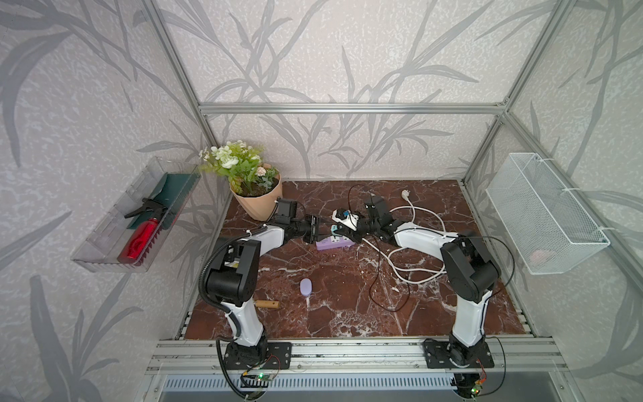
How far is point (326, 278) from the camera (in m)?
0.913
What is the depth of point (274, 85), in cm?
91.2
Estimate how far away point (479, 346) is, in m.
0.652
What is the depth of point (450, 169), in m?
1.233
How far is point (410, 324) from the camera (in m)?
0.810
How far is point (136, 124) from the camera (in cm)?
69.2
